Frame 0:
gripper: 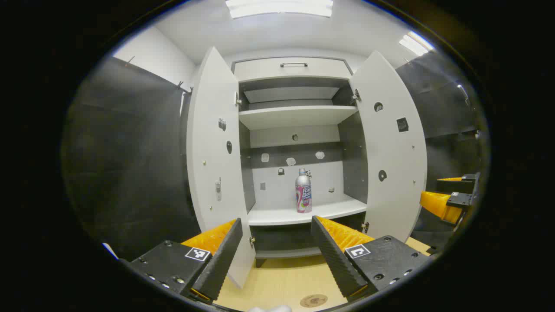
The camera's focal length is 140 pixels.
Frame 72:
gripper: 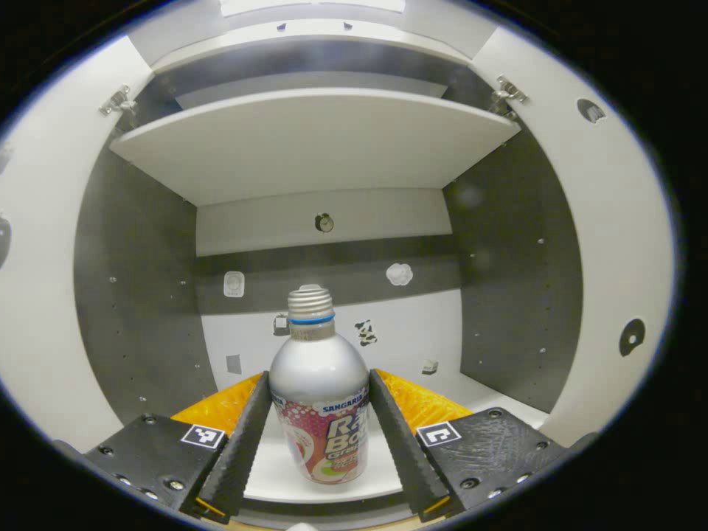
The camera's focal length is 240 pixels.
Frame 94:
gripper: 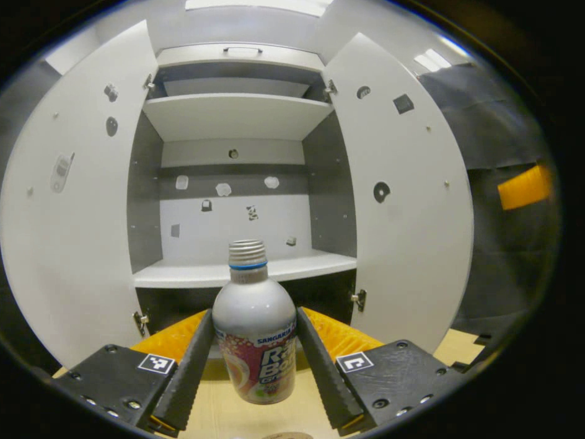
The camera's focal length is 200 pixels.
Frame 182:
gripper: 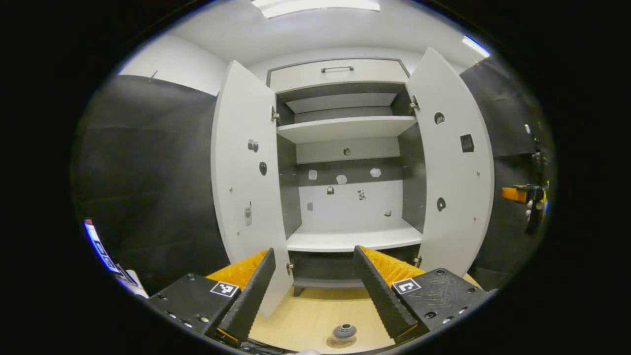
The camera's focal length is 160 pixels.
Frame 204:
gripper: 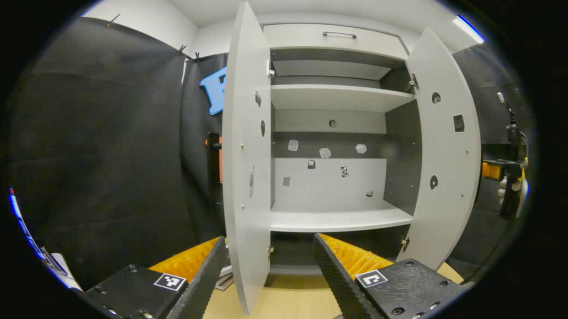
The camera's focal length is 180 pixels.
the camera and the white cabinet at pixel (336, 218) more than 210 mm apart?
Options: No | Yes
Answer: Yes
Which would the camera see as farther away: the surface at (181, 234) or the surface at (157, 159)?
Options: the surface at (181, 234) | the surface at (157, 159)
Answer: the surface at (181, 234)
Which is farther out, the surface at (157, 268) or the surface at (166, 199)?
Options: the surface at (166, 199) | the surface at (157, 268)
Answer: the surface at (166, 199)
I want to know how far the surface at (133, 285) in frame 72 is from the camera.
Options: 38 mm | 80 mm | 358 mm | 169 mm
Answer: 169 mm
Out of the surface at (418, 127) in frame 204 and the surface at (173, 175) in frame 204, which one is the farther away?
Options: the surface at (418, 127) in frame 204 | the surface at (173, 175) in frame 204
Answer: the surface at (173, 175) in frame 204
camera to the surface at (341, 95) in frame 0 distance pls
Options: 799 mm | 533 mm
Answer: 533 mm
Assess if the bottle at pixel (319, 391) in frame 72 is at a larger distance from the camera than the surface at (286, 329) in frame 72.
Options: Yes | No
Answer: No
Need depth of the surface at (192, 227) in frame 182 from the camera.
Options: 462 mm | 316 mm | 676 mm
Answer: 676 mm
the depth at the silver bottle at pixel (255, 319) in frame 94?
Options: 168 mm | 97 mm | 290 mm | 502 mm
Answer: 97 mm
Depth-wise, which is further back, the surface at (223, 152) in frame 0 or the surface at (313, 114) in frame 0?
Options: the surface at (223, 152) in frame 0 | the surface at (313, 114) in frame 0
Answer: the surface at (313, 114) in frame 0
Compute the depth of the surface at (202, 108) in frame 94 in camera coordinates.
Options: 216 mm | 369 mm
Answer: 369 mm
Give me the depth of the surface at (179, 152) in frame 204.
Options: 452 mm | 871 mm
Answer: 871 mm
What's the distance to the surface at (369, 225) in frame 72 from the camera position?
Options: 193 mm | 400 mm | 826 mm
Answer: 400 mm
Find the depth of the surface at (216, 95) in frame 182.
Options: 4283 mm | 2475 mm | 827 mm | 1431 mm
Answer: 827 mm
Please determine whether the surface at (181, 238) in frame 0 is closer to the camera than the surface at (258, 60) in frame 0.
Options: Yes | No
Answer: No
